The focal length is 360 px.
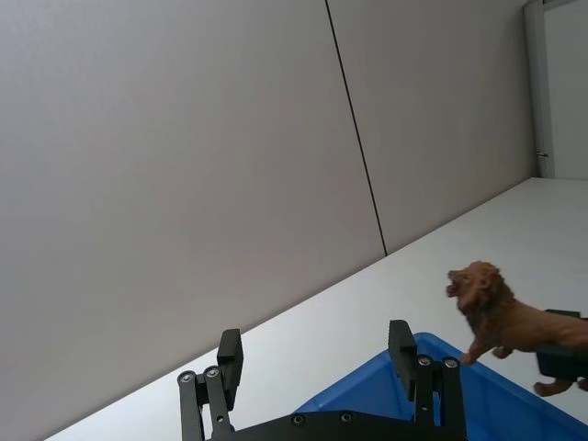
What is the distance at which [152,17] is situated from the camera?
0.440 m

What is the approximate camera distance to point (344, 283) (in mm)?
598

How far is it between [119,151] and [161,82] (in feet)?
0.331

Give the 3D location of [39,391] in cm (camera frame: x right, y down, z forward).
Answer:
(-31.0, 21.4, 43.3)

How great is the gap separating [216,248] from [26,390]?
0.908ft

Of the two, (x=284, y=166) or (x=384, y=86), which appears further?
(x=384, y=86)

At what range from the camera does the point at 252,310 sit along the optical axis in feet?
1.814

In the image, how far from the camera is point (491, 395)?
0.902ft

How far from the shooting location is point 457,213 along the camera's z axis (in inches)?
28.45

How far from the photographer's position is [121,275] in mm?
458

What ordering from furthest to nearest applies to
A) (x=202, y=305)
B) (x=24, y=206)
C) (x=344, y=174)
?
(x=344, y=174) > (x=202, y=305) > (x=24, y=206)

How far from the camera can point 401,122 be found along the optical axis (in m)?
0.625

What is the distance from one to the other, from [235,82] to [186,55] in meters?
0.071

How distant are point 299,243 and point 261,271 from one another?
0.074m

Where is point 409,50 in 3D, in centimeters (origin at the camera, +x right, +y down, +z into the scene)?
(19.2, -27.7, 60.7)

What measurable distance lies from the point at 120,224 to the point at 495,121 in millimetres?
701

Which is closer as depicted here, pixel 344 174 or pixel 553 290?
pixel 553 290

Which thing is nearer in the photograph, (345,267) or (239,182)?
(239,182)

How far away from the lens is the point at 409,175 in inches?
25.65

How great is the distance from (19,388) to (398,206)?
1.971 ft

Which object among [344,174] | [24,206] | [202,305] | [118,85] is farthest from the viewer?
[344,174]

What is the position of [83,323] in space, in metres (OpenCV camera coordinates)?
(-0.263, 0.135, 0.445)

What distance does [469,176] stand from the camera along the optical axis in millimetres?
716
